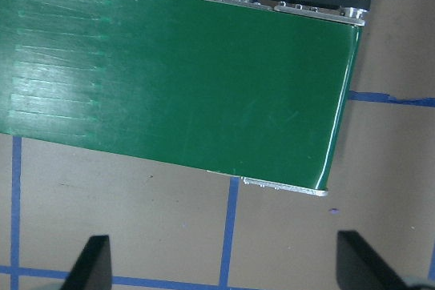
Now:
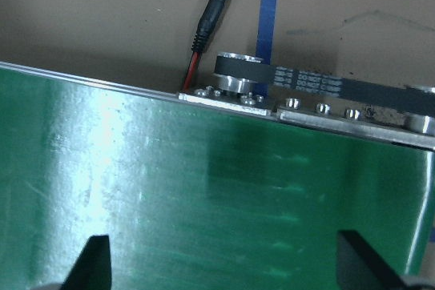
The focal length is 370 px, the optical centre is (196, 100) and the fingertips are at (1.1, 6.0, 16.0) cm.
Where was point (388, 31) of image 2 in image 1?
out of view
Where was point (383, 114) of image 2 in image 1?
[329, 10]
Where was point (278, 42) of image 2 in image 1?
out of view
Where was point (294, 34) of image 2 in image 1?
out of view
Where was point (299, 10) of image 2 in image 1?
out of view
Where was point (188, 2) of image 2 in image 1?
out of view
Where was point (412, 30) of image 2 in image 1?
out of view
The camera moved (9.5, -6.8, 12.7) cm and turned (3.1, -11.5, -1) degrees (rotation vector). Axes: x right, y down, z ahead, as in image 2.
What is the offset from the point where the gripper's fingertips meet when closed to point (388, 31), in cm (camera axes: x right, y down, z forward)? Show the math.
Match in image 1: out of view, so can't triangulate
Depth ≈ 22.8 cm
Right of the camera = (x - centre x) × depth / focal length = (388 - 196) × 22.8 / 370 = 11.8 cm
Down from the camera = (y - centre y) × depth / focal length = (31 - 100) × 22.8 / 370 = -4.3 cm
From the fingertips = (right, down, depth) - fingertips = (11.8, -4.3, 22.8) - (1.1, 6.0, 16.0) = (10.7, -10.3, 6.8) cm
Between the fingers? no
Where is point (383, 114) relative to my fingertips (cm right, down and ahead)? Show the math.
Match in image 1: (329, 10)
Lens distortion: small
With the camera's turn undone = (329, 10) rotated by (-3.1, 11.5, 1) degrees = (420, 26)
Parallax in y = 26 - 114 = -88 px
Pixels from centre = 26 - 100 = -74 px
Depth = (focal length × move down - pixels from centre × move ahead) / parallax = (370 × (-6.8) - (-74) × 12.7) / (-88) = (-2516 - (-939.8)) / (-88) = -1576.2 / (-88) = 17.9 cm
Right of the camera = (x - centre x) × depth / focal length = (383 - 196) × 17.9 / 370 = 9.0 cm
Down from the camera = (y - centre y) × depth / focal length = (114 - 100) × 17.9 / 370 = 0.7 cm
From the fingertips = (right, down, depth) - fingertips = (9.0, 0.7, 17.9) - (1.1, 6.0, 16.0) = (7.9, -5.3, 1.9) cm
Between the fingers? no
